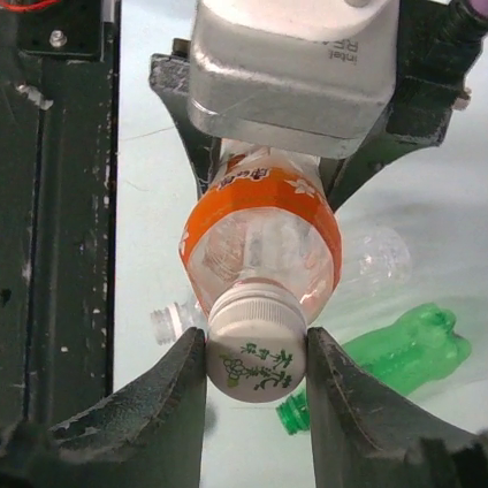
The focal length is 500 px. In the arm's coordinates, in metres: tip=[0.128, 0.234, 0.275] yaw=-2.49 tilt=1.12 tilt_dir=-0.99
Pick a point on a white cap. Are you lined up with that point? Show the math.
White cap: pixel (256, 338)
Where the gripper would land if lowered straight down: (256, 336)
Gap right in the picture ≈ -0.002 m
Gap up in the picture ≈ -0.002 m
Picture right, in the arm's axes = (cos(yaw), sin(yaw)) = (cos(-2.49), sin(-2.49)) = (-0.795, -0.606)
Picture up, in the arm's axes = (-sin(yaw), cos(yaw)) = (0.606, -0.795)
Move = gap right × picture right + gap up × picture up = -0.002 × (-0.795, -0.606) + (-0.002) × (0.606, -0.795) = (0.000, 0.003) m
New position = tip + move = (0.128, 0.234) + (0.000, 0.003) = (0.128, 0.237) m
Distance to move = √(0.000² + 0.003²) = 0.003 m
Lined up (within 0.02 m)? 0.003 < 0.02, so yes
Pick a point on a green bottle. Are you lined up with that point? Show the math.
Green bottle: pixel (411, 353)
Where the gripper would land if lowered straight down: (256, 336)
Gap right in the picture ≈ 0.149 m
Gap up in the picture ≈ 0.011 m, ignoring height (the point only appears below the landing spot because of the viewpoint)
Picture right, in the arm's axes = (cos(yaw), sin(yaw)) = (cos(-2.49), sin(-2.49)) = (-0.795, -0.606)
Picture up, in the arm's axes = (-sin(yaw), cos(yaw)) = (0.606, -0.795)
Move = gap right × picture right + gap up × picture up = 0.149 × (-0.795, -0.606) + 0.011 × (0.606, -0.795) = (-0.112, -0.099) m
New position = tip + move = (0.128, 0.234) + (-0.112, -0.099) = (0.016, 0.135) m
Distance to move = √((-0.112)² + (-0.099)²) = 0.149 m
Lined up (within 0.02 m)? 0.149 ≥ 0.02, so no
